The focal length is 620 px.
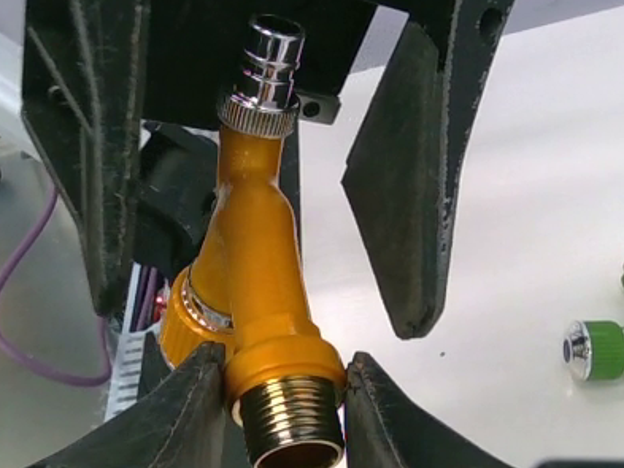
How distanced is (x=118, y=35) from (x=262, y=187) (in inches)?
2.05

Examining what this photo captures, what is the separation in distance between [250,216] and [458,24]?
0.225 feet

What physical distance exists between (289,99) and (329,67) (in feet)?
0.089

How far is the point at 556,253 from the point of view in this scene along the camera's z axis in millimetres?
464

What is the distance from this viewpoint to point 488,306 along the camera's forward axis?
45.0 cm

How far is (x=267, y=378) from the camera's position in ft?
0.391

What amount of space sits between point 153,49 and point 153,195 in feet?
0.805

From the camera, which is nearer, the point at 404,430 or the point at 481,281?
the point at 404,430

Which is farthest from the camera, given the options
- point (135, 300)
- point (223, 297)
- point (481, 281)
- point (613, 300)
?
point (135, 300)

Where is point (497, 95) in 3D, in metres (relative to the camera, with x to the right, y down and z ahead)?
(0.171, -0.126, 0.587)

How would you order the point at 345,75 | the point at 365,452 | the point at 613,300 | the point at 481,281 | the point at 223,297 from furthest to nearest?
the point at 481,281, the point at 613,300, the point at 345,75, the point at 223,297, the point at 365,452

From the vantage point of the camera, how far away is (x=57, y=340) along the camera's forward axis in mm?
541

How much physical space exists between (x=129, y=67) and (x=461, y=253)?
0.393 metres

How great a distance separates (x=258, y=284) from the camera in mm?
138

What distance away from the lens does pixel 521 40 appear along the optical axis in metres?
0.629

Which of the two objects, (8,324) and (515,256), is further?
(8,324)

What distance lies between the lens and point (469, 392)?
413 millimetres

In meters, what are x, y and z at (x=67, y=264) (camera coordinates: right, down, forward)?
(-0.240, 0.030, 0.602)

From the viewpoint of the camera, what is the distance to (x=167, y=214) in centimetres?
41.2

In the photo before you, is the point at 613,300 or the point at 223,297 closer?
the point at 223,297

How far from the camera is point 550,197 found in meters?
0.497

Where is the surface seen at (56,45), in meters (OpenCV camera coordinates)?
(-0.061, -0.045, 0.150)

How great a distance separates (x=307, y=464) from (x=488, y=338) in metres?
0.342
